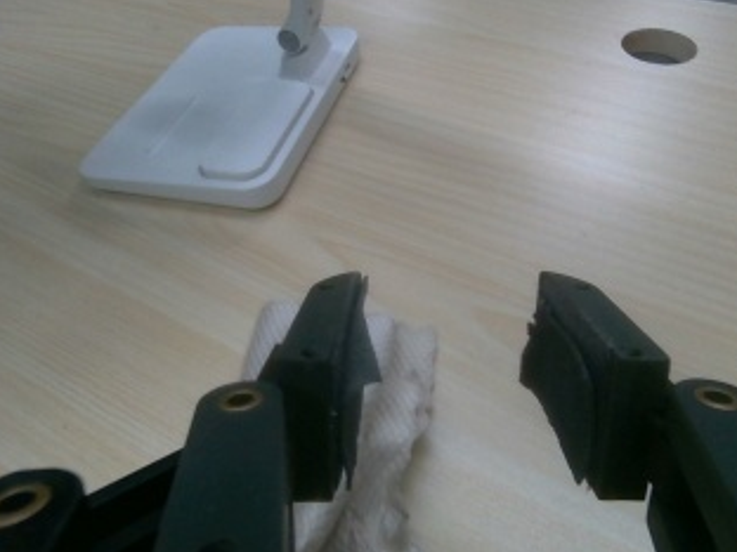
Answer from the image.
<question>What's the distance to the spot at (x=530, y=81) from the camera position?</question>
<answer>33.0 cm</answer>
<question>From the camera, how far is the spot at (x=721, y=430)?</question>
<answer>5.8 cm</answer>
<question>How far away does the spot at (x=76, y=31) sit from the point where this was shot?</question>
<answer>43.0 cm</answer>
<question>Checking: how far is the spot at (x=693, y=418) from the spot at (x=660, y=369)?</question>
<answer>0.9 cm</answer>
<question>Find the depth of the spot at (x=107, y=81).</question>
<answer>37.7 cm</answer>
